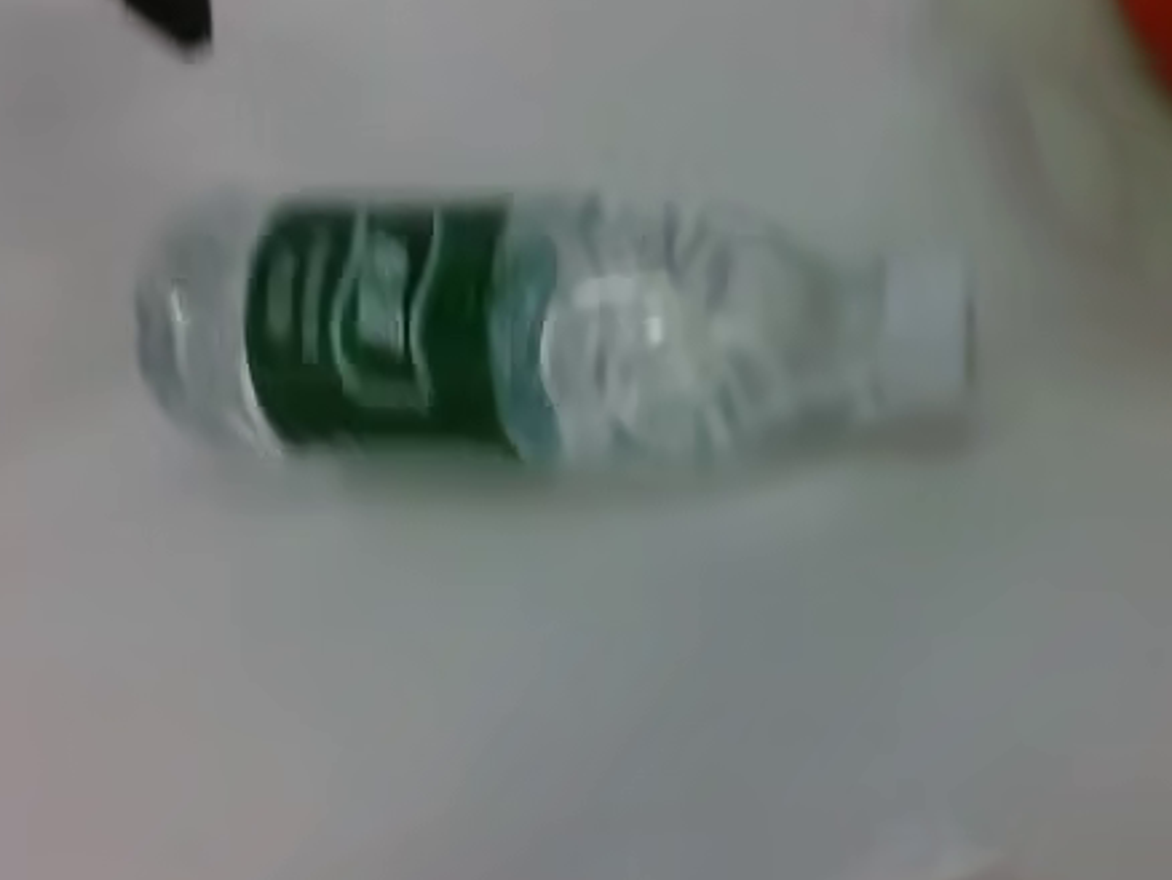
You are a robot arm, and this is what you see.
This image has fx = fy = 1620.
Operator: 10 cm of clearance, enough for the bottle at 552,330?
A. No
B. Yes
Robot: B
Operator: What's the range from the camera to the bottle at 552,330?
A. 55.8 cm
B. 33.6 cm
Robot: B
